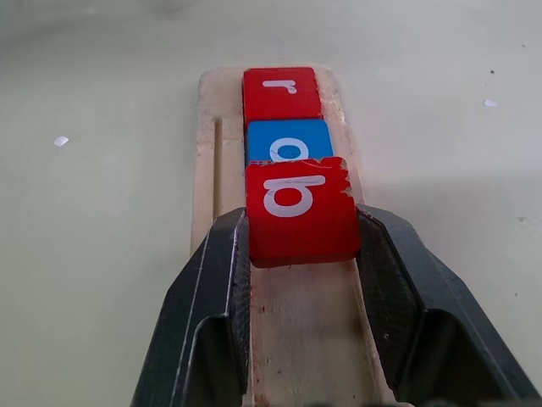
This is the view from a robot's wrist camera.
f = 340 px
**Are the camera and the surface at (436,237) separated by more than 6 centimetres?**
yes

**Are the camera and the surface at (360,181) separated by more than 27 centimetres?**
no

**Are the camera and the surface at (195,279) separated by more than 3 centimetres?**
yes

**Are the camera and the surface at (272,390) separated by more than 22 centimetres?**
no

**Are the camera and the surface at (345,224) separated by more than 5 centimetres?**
yes

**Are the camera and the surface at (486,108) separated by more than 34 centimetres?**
no

